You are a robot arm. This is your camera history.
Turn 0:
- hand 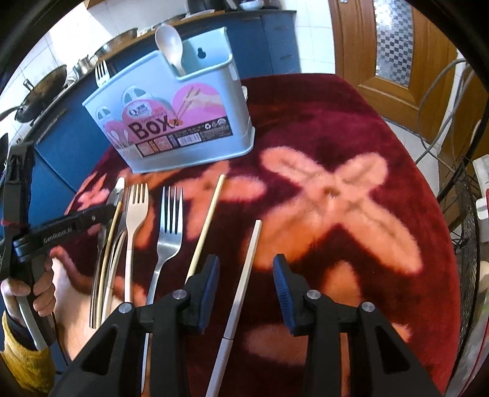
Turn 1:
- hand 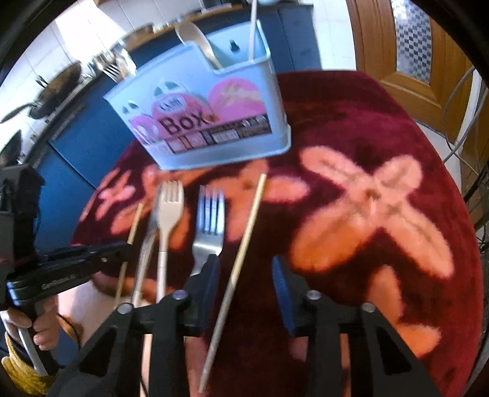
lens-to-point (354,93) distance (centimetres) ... 24.6
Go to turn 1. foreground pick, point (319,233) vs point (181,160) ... point (319,233)
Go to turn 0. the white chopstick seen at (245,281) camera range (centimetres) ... 12.2
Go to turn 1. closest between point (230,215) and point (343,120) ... point (230,215)
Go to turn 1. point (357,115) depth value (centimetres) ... 20.9
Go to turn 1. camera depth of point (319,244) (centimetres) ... 12.5
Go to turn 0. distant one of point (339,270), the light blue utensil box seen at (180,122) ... light blue utensil box seen at (180,122)
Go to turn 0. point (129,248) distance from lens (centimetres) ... 15.2
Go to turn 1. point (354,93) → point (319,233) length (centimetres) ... 26.8
